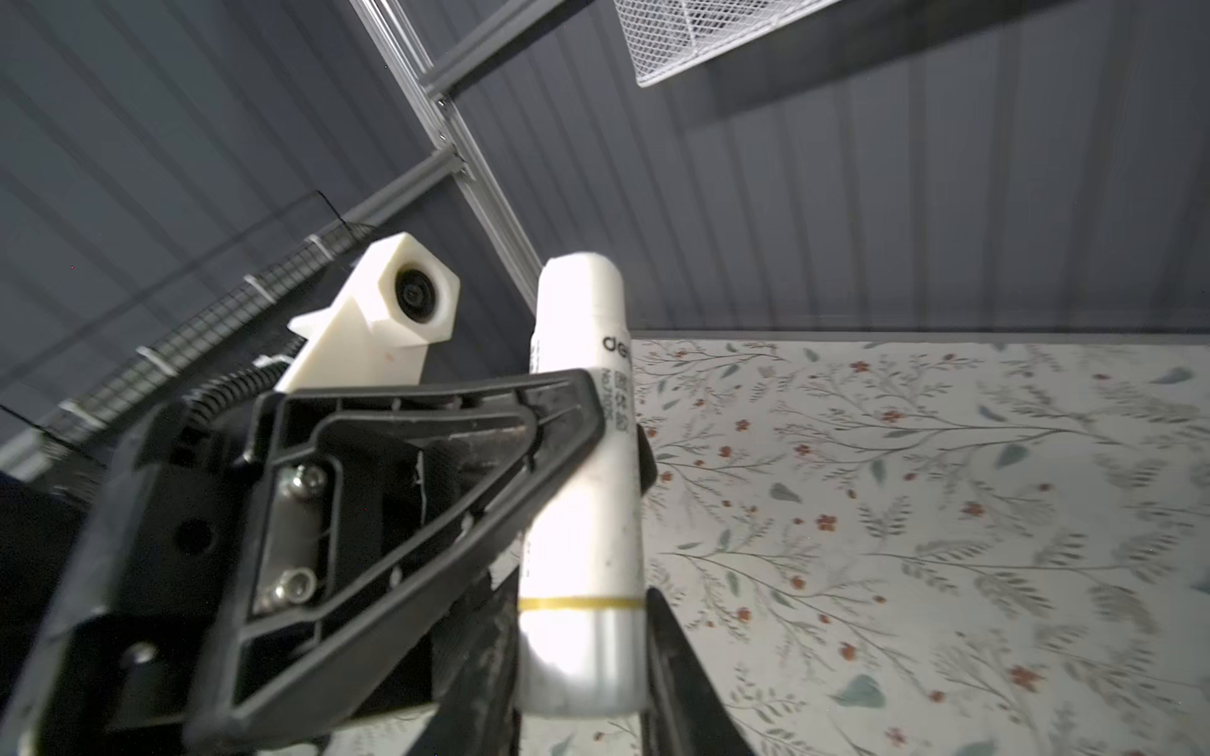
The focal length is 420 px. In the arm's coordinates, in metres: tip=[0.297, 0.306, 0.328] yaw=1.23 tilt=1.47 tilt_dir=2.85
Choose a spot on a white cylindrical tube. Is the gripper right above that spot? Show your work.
White cylindrical tube: at (584, 536)
Spot straight below the gripper: (578, 610)
Offset right in the image ≈ 0.013 m
Offset up in the image ≈ -0.002 m
Image right, in the arm's axes = (cos(yaw), sin(yaw)) = (cos(1.23), sin(1.23)) = (0.334, 0.942)
Image up, in the arm's axes = (-sin(yaw), cos(yaw)) = (-0.942, 0.334)
Move = offset right · image right + offset up · image up = 0.013 · (0.334, 0.942) + (-0.002) · (-0.942, 0.334) = (0.006, 0.012) m
New position = tip + move = (0.297, 0.306) + (0.006, 0.012) = (0.303, 0.318) m
Length of the move = √(0.006² + 0.012²) = 0.013 m
Lined up (within 0.02 m)? 0.013 < 0.02, so yes
